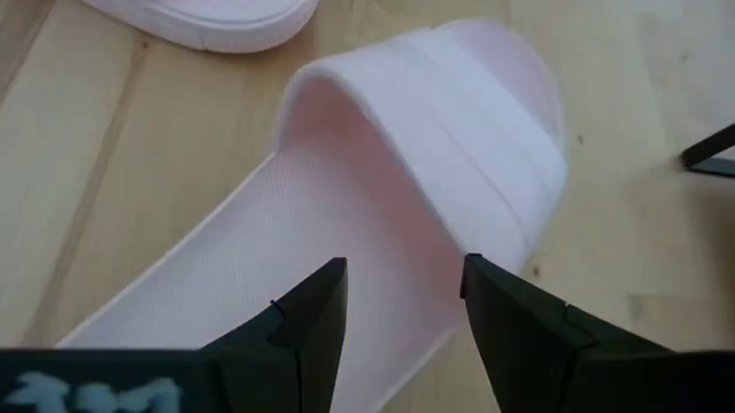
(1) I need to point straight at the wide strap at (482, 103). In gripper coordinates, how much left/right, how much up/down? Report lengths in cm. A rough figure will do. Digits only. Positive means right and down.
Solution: (3, -4)
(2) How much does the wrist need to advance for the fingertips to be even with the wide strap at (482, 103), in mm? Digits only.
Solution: 40
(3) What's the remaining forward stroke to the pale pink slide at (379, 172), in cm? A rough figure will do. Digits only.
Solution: 5
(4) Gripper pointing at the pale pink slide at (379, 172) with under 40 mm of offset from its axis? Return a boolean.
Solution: True
